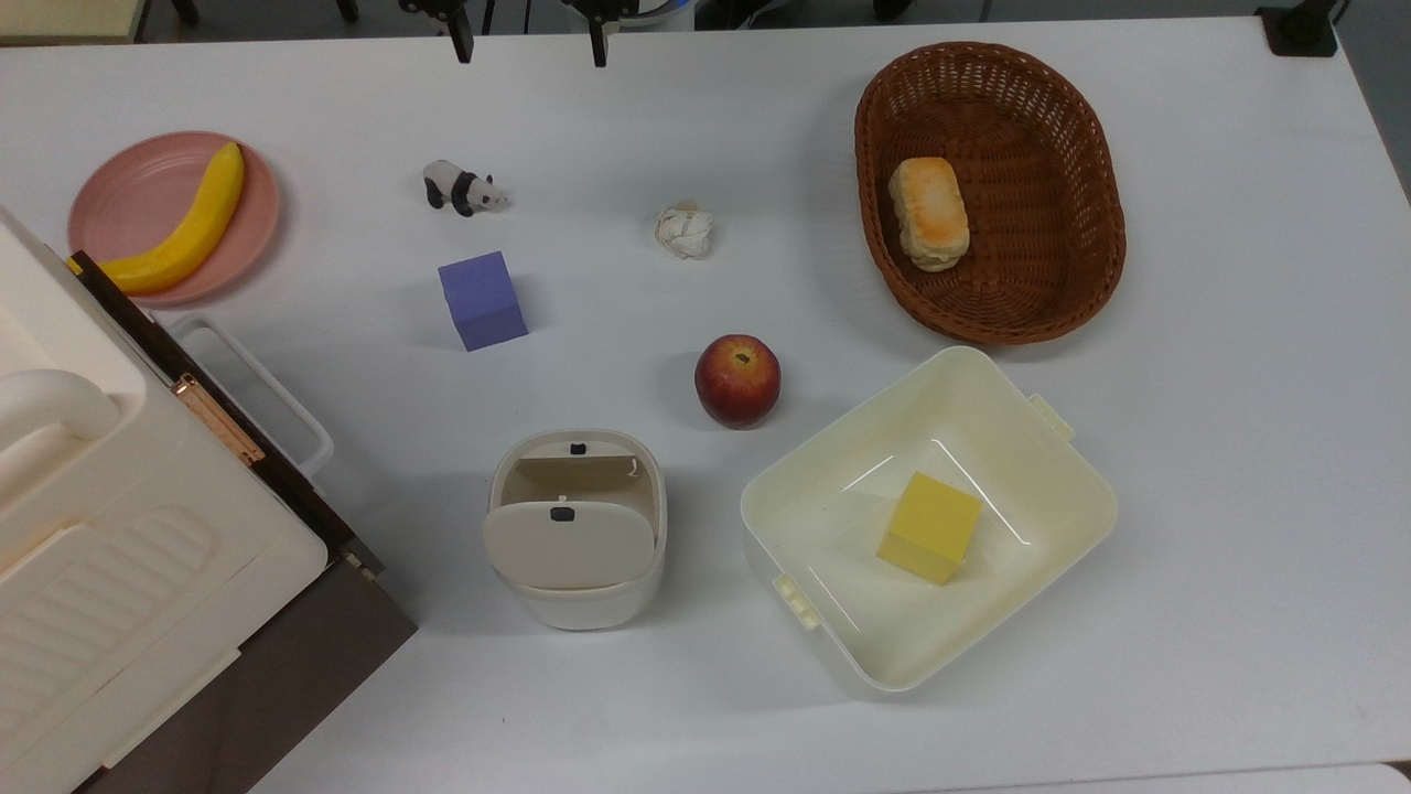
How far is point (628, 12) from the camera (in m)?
0.617
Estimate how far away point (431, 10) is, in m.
0.631
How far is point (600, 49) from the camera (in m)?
0.647
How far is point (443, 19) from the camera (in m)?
0.630
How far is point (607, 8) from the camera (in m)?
0.622
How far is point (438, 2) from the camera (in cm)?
62.2
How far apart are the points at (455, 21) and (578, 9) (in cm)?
8.4
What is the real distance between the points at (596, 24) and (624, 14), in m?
0.021
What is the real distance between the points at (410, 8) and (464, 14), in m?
0.040
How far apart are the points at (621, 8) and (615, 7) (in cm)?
0.3
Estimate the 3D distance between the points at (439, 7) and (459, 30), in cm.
2.3
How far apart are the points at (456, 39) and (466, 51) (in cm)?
1.3
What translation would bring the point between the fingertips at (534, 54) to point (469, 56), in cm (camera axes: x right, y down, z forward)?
-4.4, 0.3, -0.3
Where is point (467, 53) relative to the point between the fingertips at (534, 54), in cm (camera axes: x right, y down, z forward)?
-4.3, 0.2, -0.7
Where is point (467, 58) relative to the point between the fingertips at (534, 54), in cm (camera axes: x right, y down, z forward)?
-4.3, 0.5, -0.7
